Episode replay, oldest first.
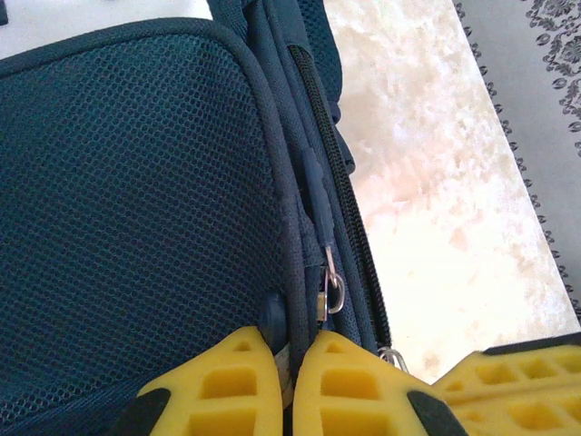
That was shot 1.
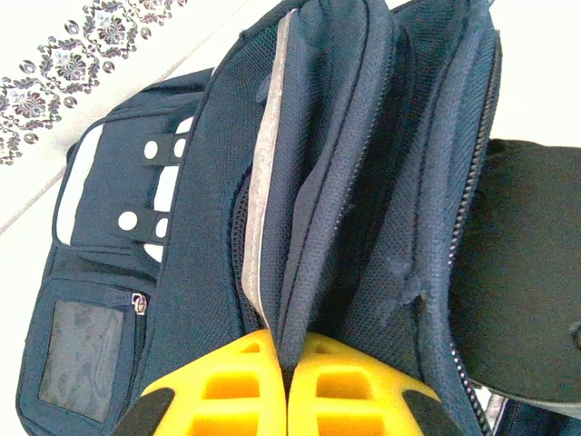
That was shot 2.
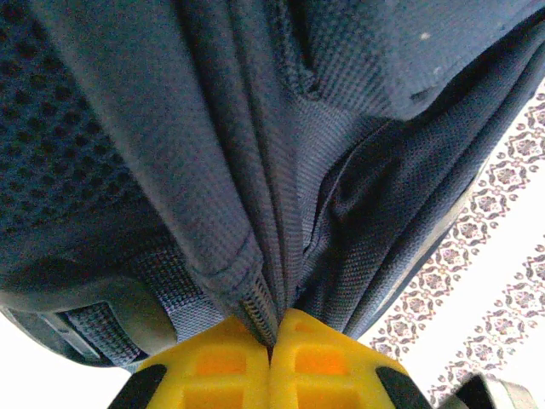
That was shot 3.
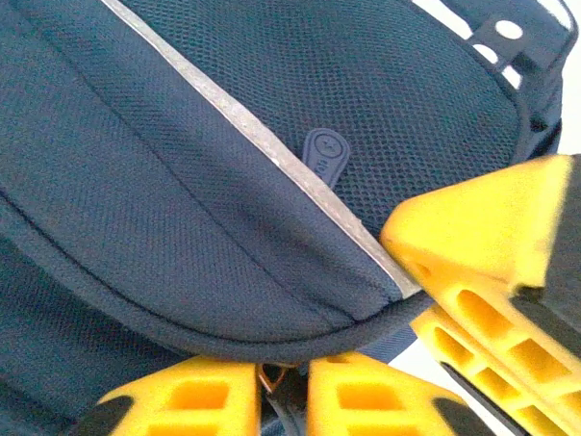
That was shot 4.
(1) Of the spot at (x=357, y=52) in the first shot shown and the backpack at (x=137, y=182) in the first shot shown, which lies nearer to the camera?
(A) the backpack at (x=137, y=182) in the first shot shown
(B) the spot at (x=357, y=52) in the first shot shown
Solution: (A) the backpack at (x=137, y=182) in the first shot shown
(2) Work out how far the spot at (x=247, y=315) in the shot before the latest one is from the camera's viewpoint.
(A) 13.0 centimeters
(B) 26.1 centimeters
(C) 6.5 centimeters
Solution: (C) 6.5 centimeters
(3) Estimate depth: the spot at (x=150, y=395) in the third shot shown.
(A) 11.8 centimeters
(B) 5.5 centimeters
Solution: (B) 5.5 centimeters
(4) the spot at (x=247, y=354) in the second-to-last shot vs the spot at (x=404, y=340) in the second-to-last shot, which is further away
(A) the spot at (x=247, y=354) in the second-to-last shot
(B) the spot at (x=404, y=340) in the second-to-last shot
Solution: (B) the spot at (x=404, y=340) in the second-to-last shot
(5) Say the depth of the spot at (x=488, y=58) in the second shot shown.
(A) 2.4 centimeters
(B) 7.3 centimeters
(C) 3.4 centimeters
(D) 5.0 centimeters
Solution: (B) 7.3 centimeters
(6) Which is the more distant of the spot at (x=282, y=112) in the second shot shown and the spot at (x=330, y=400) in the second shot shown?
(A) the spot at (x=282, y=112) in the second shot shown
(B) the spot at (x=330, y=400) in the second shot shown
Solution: (A) the spot at (x=282, y=112) in the second shot shown
